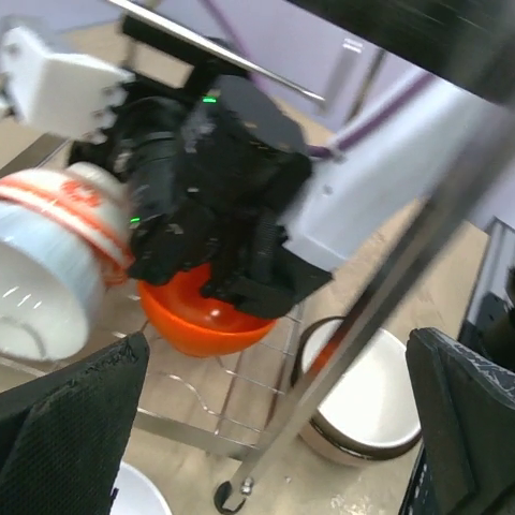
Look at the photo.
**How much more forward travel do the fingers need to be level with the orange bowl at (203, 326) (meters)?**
0.104 m

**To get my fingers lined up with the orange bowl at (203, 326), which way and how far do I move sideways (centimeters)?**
left: 6.7 cm

